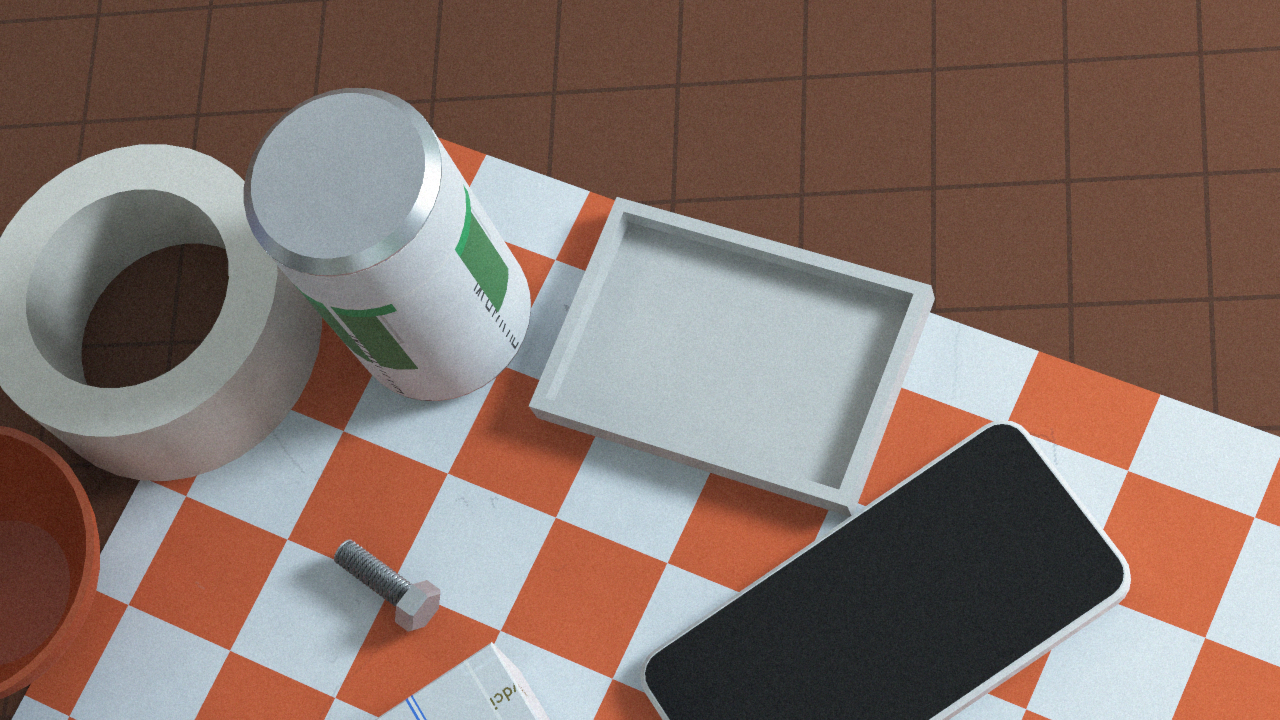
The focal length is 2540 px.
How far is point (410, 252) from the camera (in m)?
0.802
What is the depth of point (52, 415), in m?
0.882
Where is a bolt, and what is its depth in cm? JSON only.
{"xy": [391, 586], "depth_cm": 87.1}
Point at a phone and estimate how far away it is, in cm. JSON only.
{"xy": [905, 599], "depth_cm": 83.5}
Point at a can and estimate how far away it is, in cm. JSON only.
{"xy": [388, 243], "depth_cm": 79.6}
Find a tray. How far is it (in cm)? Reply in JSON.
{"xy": [734, 354], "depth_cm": 88.5}
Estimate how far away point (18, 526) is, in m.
0.919
